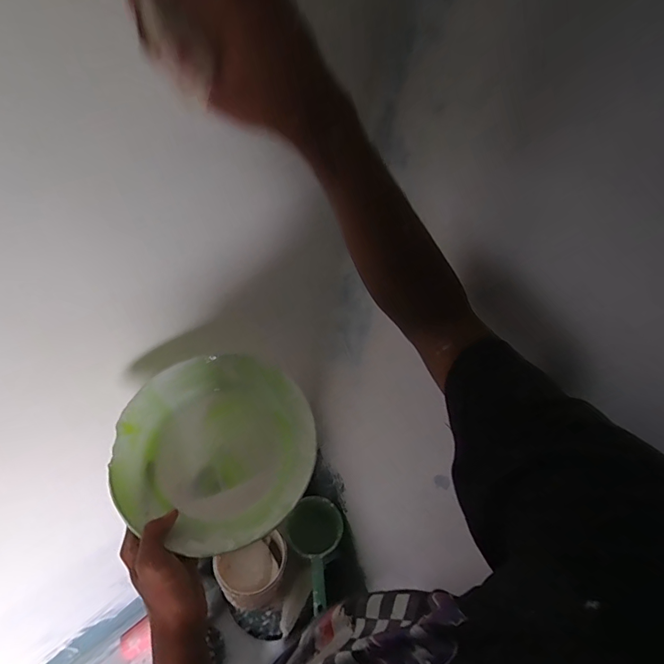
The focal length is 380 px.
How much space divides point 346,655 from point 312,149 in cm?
35.6

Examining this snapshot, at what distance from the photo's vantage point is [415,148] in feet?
1.441

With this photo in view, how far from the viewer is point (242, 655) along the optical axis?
3.708 ft

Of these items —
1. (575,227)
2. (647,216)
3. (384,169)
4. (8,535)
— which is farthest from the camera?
(8,535)

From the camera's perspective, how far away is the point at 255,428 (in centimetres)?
46.2

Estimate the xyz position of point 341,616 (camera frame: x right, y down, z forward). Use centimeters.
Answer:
(0.9, 25.5, 34.0)

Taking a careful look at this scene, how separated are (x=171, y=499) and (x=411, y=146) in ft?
1.568

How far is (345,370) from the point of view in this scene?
2.549ft

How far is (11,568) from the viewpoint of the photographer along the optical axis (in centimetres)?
90.1

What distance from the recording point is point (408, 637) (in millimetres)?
227

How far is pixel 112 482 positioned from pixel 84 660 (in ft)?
3.789

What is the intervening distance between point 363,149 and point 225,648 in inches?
55.70

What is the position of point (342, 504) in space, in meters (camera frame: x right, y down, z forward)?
(0.027, 0.450, 0.992)

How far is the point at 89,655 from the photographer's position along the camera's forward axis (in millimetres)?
1096

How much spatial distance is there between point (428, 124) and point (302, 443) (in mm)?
380

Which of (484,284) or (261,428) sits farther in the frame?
(261,428)

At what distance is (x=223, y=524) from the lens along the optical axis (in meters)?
0.390

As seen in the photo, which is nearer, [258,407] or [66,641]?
[258,407]

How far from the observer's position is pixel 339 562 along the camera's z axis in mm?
1022

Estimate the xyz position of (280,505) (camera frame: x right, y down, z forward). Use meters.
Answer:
(-0.054, 0.182, 0.401)

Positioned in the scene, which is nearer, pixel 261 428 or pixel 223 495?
pixel 223 495

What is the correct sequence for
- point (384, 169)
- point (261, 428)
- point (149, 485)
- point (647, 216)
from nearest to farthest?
point (647, 216) < point (384, 169) < point (149, 485) < point (261, 428)

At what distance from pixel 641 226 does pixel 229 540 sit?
0.412 m
